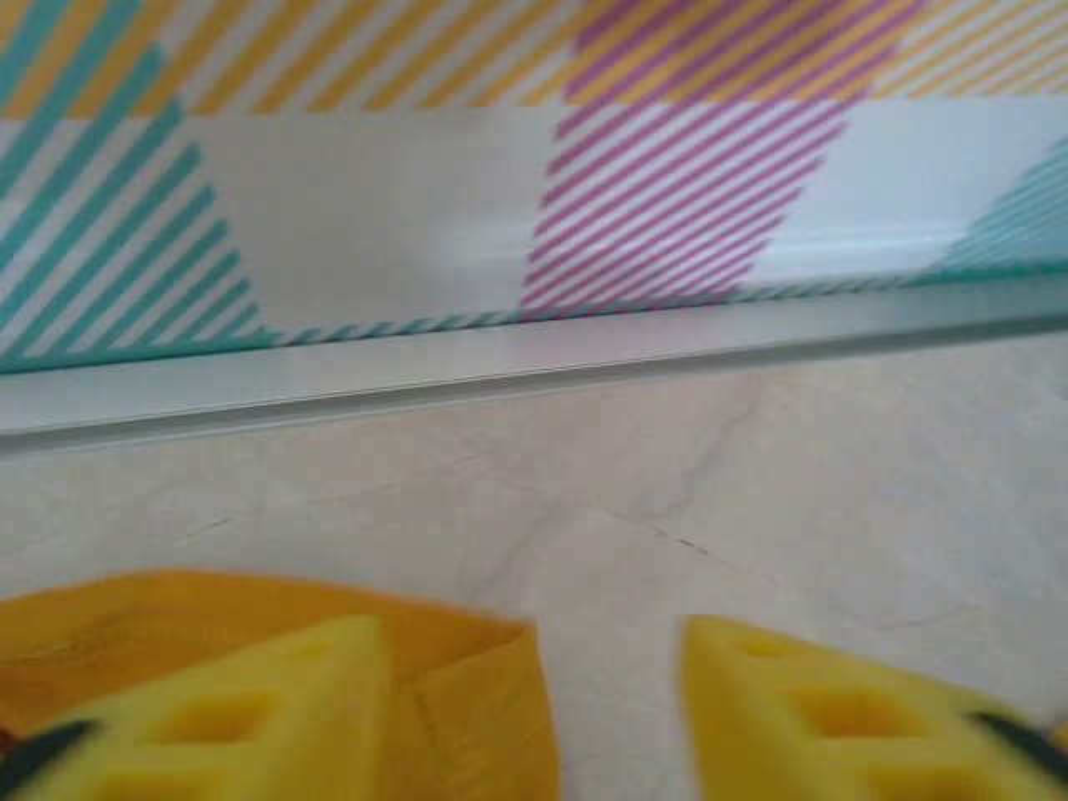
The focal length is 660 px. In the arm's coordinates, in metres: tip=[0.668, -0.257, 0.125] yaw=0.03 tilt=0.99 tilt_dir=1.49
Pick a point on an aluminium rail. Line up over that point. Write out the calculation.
Aluminium rail: at (501, 376)
Where the gripper would land: (474, 708)
Error right in the image ≈ 0.007 m
Error up in the image ≈ 0.105 m
Image right, in the arm's axes = (cos(yaw), sin(yaw)) = (cos(0.03), sin(0.03)) = (1.000, 0.030)
Image up, in the arm's axes = (-sin(yaw), cos(yaw)) = (-0.030, 1.000)
Move = error right · image right + error up · image up = 0.007 · (1.000, 0.030) + 0.105 · (-0.030, 1.000) = (0.004, 0.105) m
Target = tip + move = (0.668, -0.257) + (0.004, 0.105) = (0.672, -0.152) m
Length of the move = √(0.004² + 0.105²) = 0.105 m
Lined up already (within 0.02 m)? 0.105 ≥ 0.02, so no
